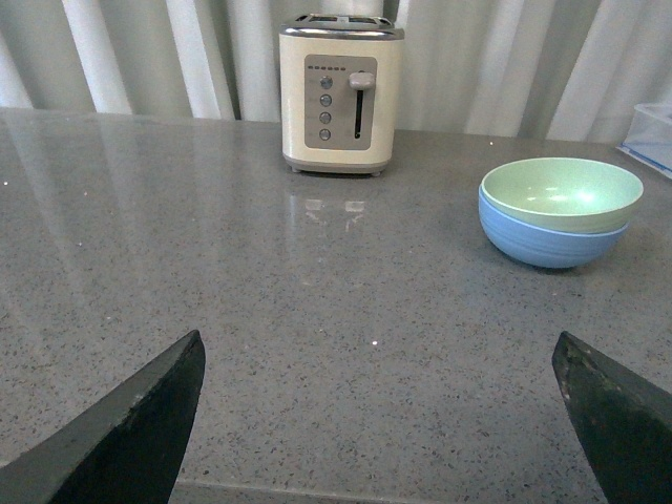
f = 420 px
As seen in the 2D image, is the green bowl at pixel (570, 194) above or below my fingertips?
Above.

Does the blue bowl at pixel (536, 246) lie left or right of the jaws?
Right.

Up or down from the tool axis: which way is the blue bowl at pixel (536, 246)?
Down.

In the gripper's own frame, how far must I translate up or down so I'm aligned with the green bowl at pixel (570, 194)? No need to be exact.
Down: 0.09m.

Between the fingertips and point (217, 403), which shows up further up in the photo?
The fingertips.

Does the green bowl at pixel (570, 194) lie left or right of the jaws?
Right.

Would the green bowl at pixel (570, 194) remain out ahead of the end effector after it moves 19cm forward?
Yes.

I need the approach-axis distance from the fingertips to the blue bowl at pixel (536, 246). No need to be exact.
0.25m.

